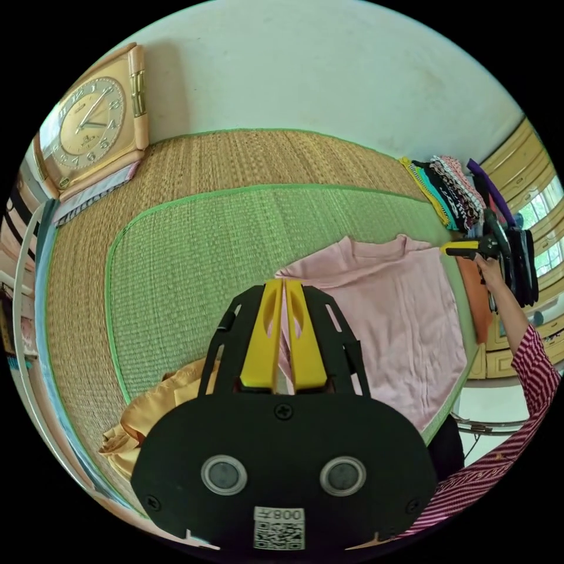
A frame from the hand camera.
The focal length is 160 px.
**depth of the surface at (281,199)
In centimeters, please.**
About 29.8 centimeters

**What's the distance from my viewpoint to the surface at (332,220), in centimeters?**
About 31.7 centimeters

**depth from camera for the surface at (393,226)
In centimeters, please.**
About 37.3 centimeters

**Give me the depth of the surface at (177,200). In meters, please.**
About 0.247 meters

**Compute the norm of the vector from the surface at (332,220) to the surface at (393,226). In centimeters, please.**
About 20.3 centimeters

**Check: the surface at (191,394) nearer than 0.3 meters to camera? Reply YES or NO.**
YES

